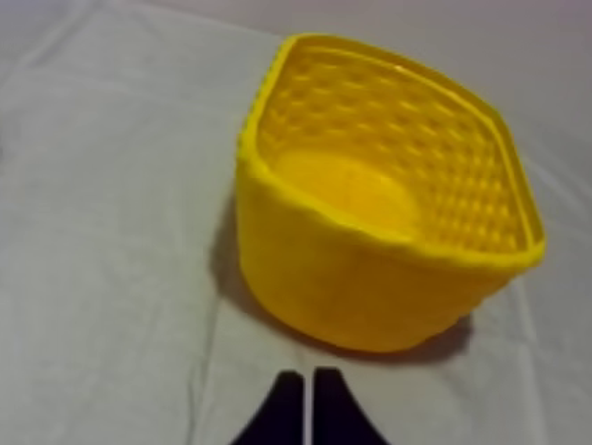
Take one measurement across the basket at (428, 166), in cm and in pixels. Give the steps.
True span ≈ 15.7 cm
Opposite edges: (239, 144), (524, 270)
Span in the image = sqrt((524 - 239)^2 + (270 - 144)^2) = 312 px
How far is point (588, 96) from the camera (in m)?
0.634
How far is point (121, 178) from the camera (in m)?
0.366
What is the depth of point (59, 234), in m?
0.315
